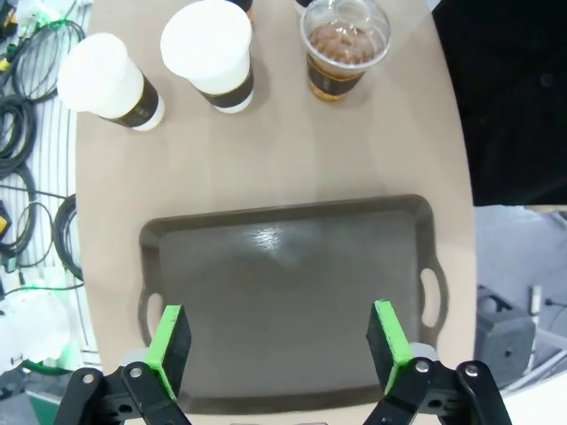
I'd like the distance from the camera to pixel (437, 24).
0.421 meters
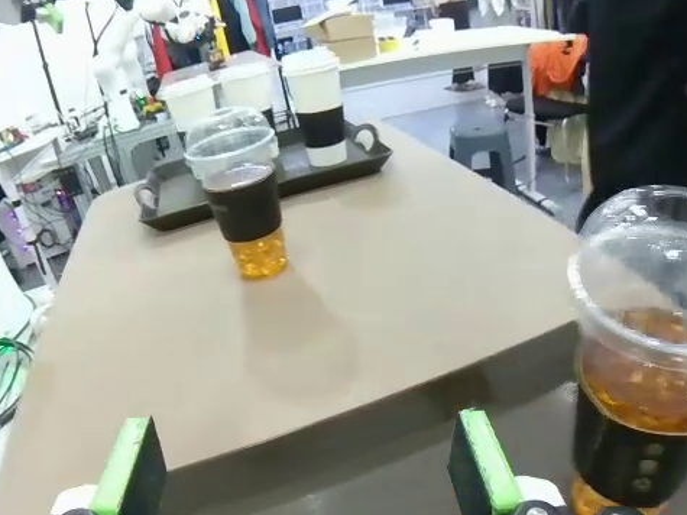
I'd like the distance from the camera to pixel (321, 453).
0.309 meters
